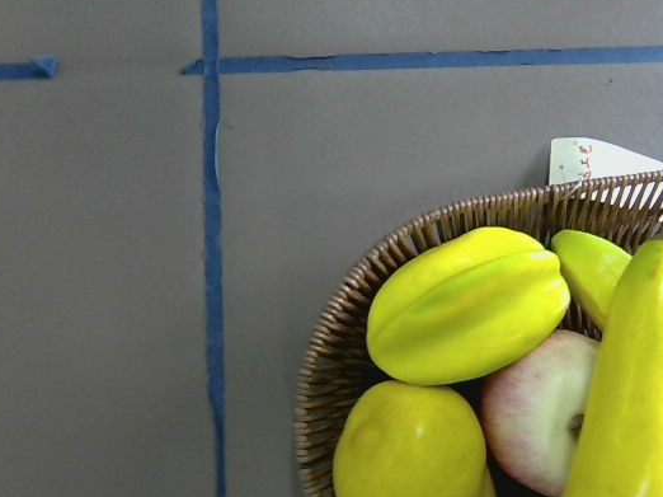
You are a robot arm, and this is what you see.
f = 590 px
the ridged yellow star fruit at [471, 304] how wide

67 mm

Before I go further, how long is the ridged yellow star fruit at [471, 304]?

100 mm

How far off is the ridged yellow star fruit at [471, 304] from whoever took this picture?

270 mm

